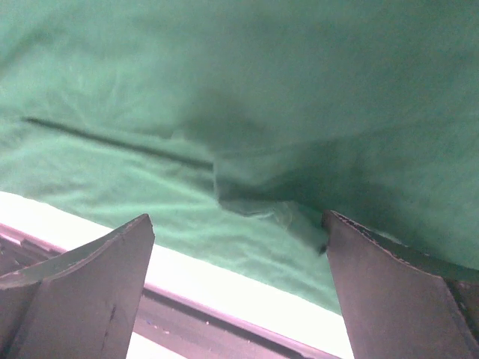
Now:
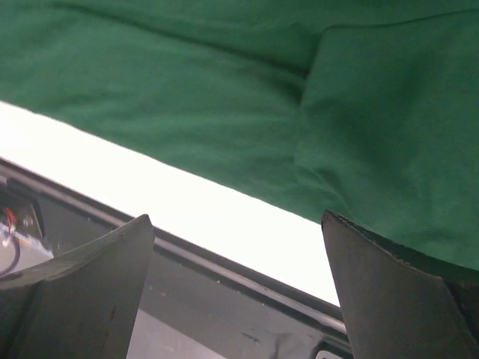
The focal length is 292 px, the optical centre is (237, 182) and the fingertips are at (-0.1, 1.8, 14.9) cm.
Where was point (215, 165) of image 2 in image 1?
[176, 240]
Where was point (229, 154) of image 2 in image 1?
[184, 232]
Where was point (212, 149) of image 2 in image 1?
[170, 229]
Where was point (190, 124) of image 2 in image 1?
[146, 209]
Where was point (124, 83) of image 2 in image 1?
[85, 177]
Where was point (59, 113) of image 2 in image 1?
[42, 199]
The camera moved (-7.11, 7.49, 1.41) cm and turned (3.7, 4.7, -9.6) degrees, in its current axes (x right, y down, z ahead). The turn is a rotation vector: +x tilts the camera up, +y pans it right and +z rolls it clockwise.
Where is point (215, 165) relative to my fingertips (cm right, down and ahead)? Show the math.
Match in image 1: (176, 240)
Lens distortion: small
Corrected for the turn = (176, 240) rotated by (-3.7, -4.7, 9.6) degrees = (139, 248)
Parallax in y = 248 - 165 = 83 px
Pixels from centre = 248 - 182 = 66 px
Depth = (focal length * move down - pixels from centre * move ahead) / parallax = (292 * 7.49 - 66 * 1.41) / 83 = (2187.08 - 93.06) / 83 = 2094.02 / 83 = 25.2 cm
Right of the camera = (x - centre x) * depth / focal length = (215 - 237) * 25.2 / 292 = -1.9 cm
Down from the camera = (y - centre y) * depth / focal length = (165 - 182) * 25.2 / 292 = -1.5 cm
Offset = (right, down, depth) - fingertips = (-1.9, -1.5, 25.2) - (-0.1, 1.8, 14.9) = (-1.8, -3.3, 10.3) cm
Is that point where the fingertips would close? no
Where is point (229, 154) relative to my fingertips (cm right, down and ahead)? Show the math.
Match in image 1: (184, 232)
Lens distortion: small
Corrected for the turn = (184, 232) rotated by (-3.7, -4.7, 9.6) degrees = (149, 241)
Parallax in y = 241 - 154 = 87 px
Pixels from centre = 241 - 182 = 59 px
Depth = (focal length * move down - pixels from centre * move ahead) / parallax = (292 * 7.49 - 59 * 1.41) / 87 = (2187.08 - 83.19) / 87 = 2103.89 / 87 = 24.2 cm
Right of the camera = (x - centre x) * depth / focal length = (229 - 237) * 24.2 / 292 = -0.7 cm
Down from the camera = (y - centre y) * depth / focal length = (154 - 182) * 24.2 / 292 = -2.3 cm
Offset = (right, down, depth) - fingertips = (-0.7, -2.3, 24.2) - (-0.1, 1.8, 14.9) = (-0.6, -4.1, 9.3) cm
Is that point where the fingertips would close? no
